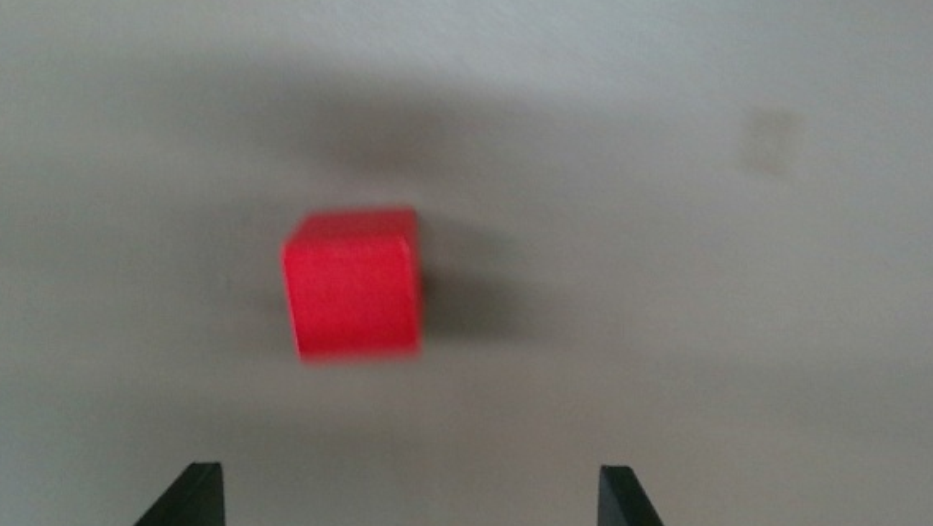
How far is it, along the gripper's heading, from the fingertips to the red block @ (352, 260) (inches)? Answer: 3.1 in in the pointing direction.
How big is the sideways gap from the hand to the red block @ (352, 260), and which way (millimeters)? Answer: I'd say 28 mm left.
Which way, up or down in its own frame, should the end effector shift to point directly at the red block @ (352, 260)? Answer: It's up.
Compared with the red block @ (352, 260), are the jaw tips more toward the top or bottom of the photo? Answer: The jaw tips are nearer the bottom of the photo than the red block @ (352, 260).
